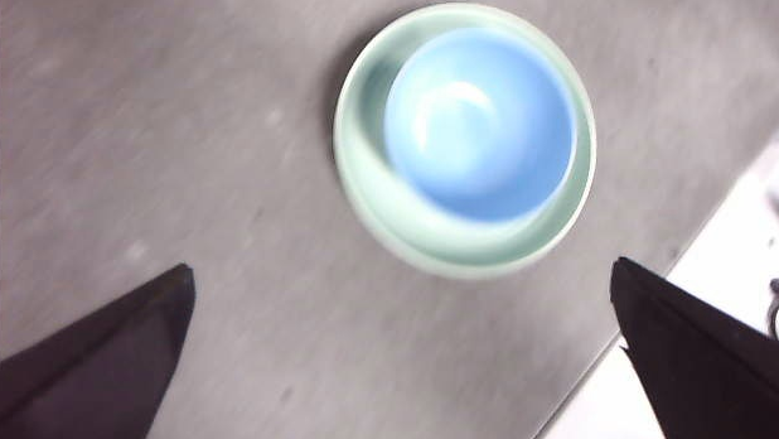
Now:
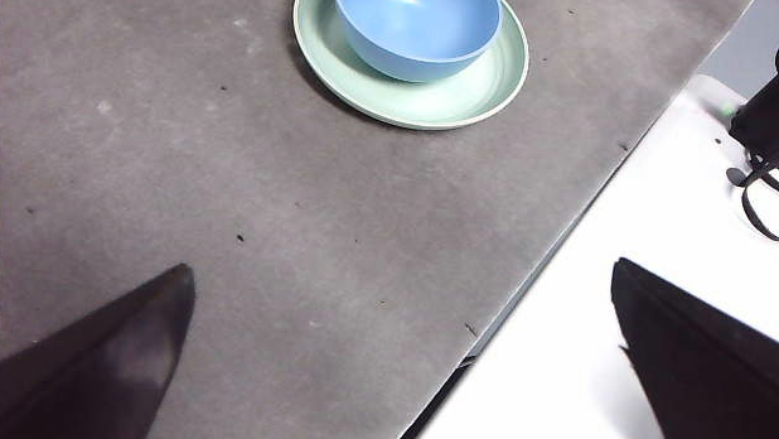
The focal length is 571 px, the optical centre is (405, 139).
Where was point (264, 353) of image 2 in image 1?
out of view
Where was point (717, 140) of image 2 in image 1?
[771, 241]
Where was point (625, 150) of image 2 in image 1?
[673, 259]
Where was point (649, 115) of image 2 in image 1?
[708, 209]
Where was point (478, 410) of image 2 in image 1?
out of view
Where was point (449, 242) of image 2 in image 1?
[483, 384]
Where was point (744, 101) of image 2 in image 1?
out of view
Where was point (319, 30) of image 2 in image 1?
[364, 130]
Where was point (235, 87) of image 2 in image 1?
[273, 212]
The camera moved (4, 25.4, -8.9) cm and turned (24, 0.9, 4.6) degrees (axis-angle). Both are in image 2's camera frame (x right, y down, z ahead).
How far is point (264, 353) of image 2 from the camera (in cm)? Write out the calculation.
In image 1: out of view, so can't triangulate
Depth ~ 33.2 cm
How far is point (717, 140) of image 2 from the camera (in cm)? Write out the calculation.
In image 1: (771, 241)
Lens distortion: small
With the camera's turn undone = (771, 241) rotated by (-24, -0.9, -4.6) degrees = (839, 485)
Parallax in y = 485 - 140 = 345 px
Pixels from centre = 485 - 139 = 346 px
Depth = (focal length * move down - pixels from centre * move ahead) / parallax = (571 * 25.4 - 346 * (-8.9)) / 345 = (14503.4 - (-3079.4)) / 345 = 17582.8 / 345 = 51.0 cm
